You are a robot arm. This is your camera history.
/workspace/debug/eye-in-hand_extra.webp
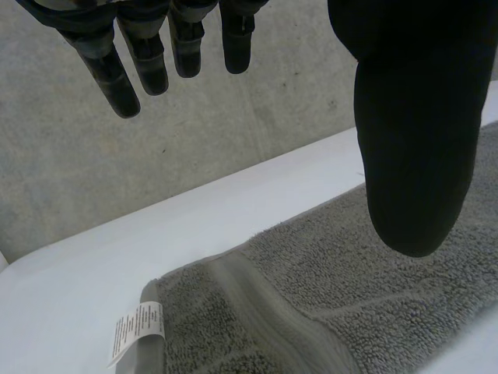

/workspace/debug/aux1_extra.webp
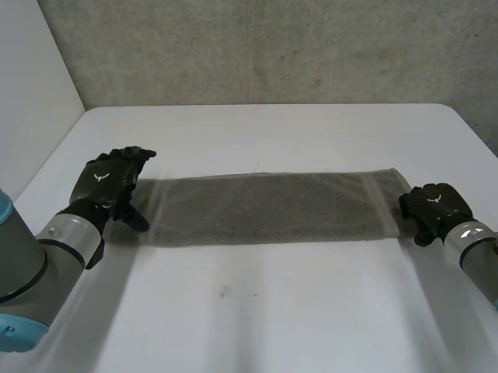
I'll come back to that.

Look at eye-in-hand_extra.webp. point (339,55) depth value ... 29 inches.
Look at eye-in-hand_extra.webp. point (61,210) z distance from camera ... 24 inches.
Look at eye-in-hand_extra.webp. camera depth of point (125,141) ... 25 inches.
